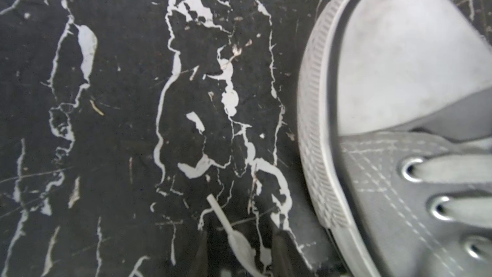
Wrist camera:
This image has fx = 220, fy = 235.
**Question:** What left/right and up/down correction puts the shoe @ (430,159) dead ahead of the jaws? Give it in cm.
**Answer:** 6.2 centimetres right / 4.4 centimetres up

